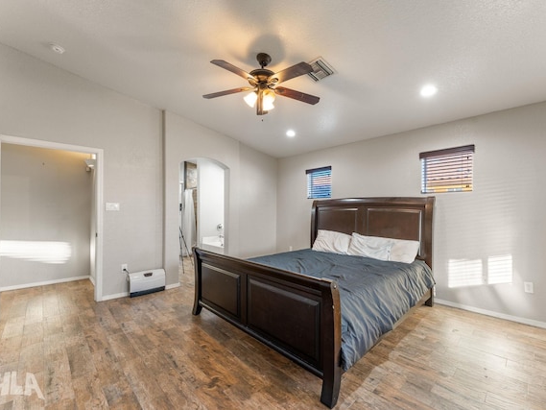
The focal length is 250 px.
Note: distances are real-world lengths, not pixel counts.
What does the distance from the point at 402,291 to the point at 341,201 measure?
210 cm

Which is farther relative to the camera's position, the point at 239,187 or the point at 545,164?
the point at 239,187

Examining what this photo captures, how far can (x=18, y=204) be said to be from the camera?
4.49m

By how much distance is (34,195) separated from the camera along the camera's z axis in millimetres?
4619

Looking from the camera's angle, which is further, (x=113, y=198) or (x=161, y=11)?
(x=113, y=198)

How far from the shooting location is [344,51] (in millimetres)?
2384

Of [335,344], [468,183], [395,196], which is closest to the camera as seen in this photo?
[335,344]

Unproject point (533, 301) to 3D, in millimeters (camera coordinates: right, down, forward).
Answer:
(3050, 1135, 2795)

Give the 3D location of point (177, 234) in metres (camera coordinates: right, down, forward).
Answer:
(-1.68, 0.53, 4.56)

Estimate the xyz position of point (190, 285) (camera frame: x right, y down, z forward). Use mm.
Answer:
(-1460, 1443, 4606)

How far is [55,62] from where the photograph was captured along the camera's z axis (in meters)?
3.53

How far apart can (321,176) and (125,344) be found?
4124 mm

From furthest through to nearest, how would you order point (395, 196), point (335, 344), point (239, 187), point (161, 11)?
point (239, 187), point (395, 196), point (161, 11), point (335, 344)

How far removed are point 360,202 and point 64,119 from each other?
4.57 meters

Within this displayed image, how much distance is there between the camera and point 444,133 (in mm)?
3490

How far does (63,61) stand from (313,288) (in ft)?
13.9

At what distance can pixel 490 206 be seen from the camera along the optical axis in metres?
3.09

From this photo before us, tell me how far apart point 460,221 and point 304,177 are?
9.80 ft

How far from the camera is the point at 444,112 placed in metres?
3.21

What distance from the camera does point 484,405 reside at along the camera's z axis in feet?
5.52

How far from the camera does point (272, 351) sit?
8.03 ft

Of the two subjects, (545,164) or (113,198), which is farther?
(113,198)

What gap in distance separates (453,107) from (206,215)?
5617mm
